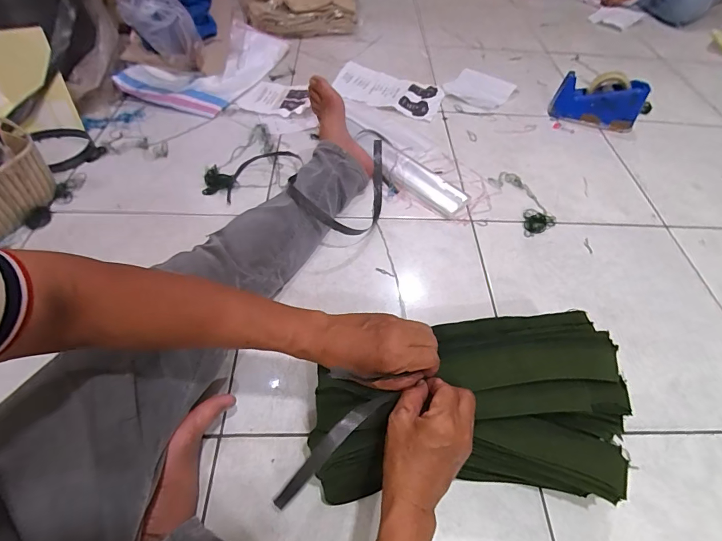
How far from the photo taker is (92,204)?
756 millimetres

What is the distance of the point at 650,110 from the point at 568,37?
1.577 ft

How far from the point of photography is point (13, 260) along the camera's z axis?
0.279 meters

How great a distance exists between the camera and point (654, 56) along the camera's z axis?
4.091 ft

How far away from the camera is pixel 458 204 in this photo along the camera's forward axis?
2.456 ft

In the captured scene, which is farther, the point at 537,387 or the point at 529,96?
the point at 529,96

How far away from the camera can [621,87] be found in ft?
3.095

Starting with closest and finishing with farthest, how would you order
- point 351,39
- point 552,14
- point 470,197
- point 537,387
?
point 537,387, point 470,197, point 351,39, point 552,14

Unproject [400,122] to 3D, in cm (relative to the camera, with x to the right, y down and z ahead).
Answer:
(9.8, -35.8, 93.6)

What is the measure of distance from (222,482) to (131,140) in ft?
2.524

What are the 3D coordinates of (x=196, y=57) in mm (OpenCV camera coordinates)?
(-429, -555, 1017)

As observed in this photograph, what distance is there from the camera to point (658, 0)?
145.2 centimetres

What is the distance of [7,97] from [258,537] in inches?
41.73

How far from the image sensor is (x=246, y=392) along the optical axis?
51.8 centimetres

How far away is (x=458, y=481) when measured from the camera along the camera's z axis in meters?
0.458

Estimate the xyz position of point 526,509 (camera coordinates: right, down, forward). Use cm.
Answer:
(19.8, 28.6, 44.5)

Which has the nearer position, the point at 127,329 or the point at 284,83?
the point at 127,329

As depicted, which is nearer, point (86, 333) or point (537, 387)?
point (86, 333)

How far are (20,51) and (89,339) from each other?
883 mm

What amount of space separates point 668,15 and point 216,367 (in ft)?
6.325

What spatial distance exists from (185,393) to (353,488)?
217mm

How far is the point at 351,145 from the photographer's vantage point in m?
0.810

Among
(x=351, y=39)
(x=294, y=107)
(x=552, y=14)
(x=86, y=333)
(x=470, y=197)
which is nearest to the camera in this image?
(x=86, y=333)
